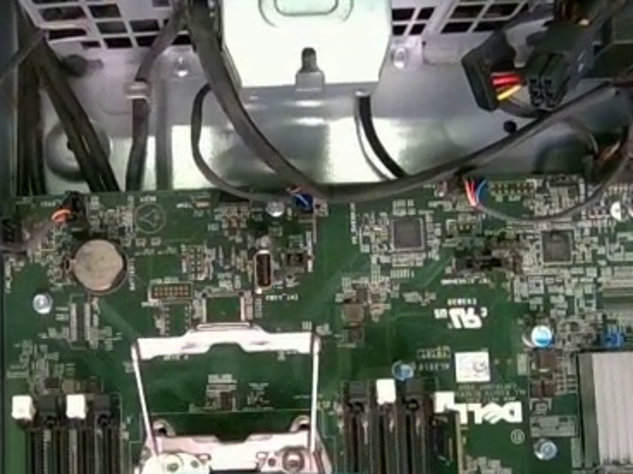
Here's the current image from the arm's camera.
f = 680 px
Q: How far is the cpu cover at <227, 340> from where the picture was taken (centimetres)? Round it.
A: 26
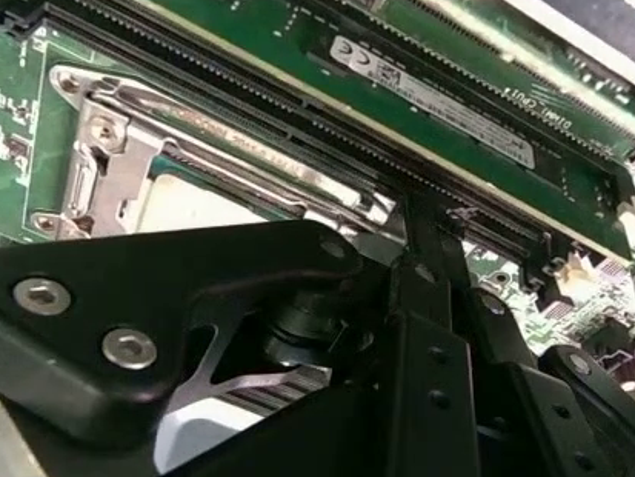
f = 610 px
Q: How far is pixel <234, 153> from where the picture was taken (centimetres)? Round it.
A: 16
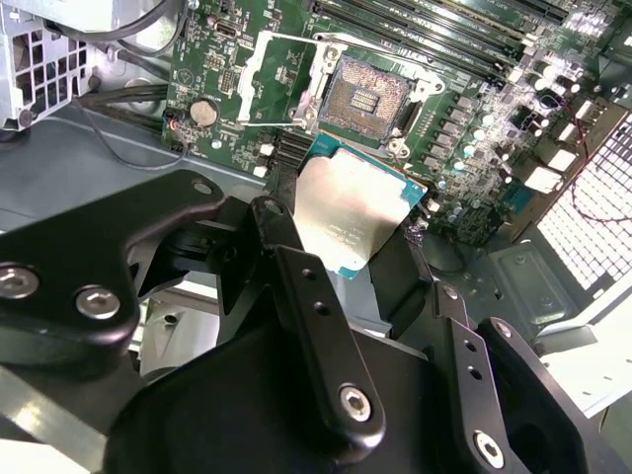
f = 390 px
Q: How far is the cpu at <351, 202> from where the picture was taken (centimetres)? Round it.
A: 14
